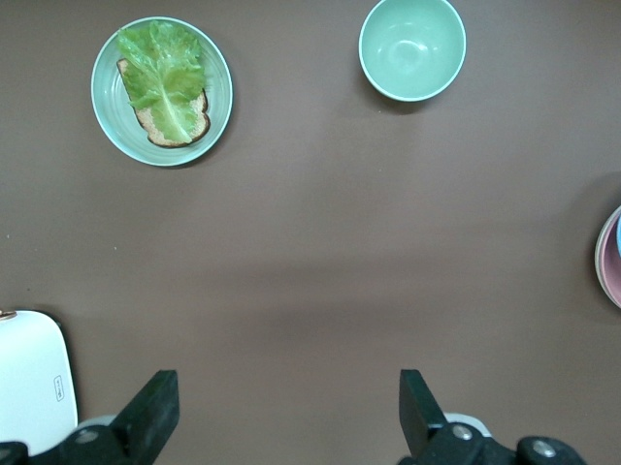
The depth at the point at (x=137, y=88) is 20 inches.
From the viewpoint of this photo, the point at (x=299, y=78) is 21 inches away.
Looking through the camera, the point at (x=41, y=351) is about 21 inches away.
Judging by eye, the point at (x=575, y=175) is 21 inches from the camera.
Between the point at (x=271, y=138) and the point at (x=299, y=78), the distance is 4 inches.
